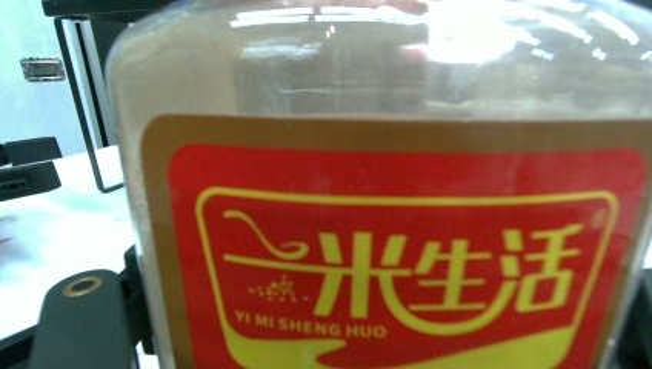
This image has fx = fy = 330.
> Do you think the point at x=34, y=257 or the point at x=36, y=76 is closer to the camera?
The point at x=34, y=257 is the nearer one.
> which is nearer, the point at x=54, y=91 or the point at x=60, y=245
The point at x=60, y=245.
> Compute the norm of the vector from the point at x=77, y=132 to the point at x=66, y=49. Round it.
approx 65 in
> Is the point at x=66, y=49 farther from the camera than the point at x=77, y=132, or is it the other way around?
The point at x=77, y=132 is further.
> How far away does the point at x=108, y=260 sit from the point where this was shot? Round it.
Maybe 11 in.
